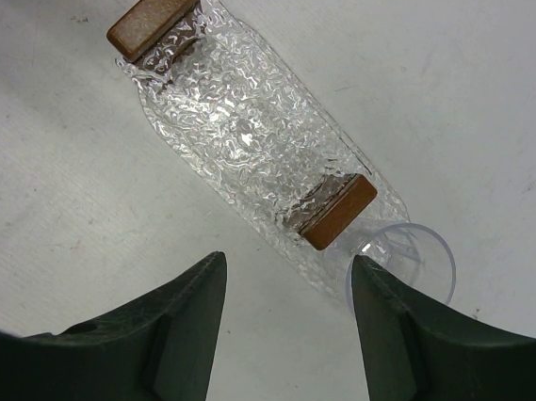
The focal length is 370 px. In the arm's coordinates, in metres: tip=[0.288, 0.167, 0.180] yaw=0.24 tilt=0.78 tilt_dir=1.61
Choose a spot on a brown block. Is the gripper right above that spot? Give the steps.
Brown block: pixel (354, 194)
Where the gripper would land: (250, 215)
Gap right in the picture ~ 0.064 m
Gap up in the picture ~ 0.021 m
Picture right, in the arm's axes = (cos(yaw), sin(yaw)) = (cos(0.24), sin(0.24)) = (0.971, 0.238)
Picture up, in the arm's axes = (-sin(yaw), cos(yaw)) = (-0.238, 0.971)
Move = gap right * picture right + gap up * picture up = 0.064 * (0.971, 0.238) + 0.021 * (-0.238, 0.971) = (0.057, 0.036) m
Target = tip + move = (0.288, 0.167) + (0.057, 0.036) = (0.345, 0.203) m
Distance to move = sqrt(0.057**2 + 0.036**2) = 0.067 m
Lined up (within 0.02 m)? 0.067 >= 0.02, so no
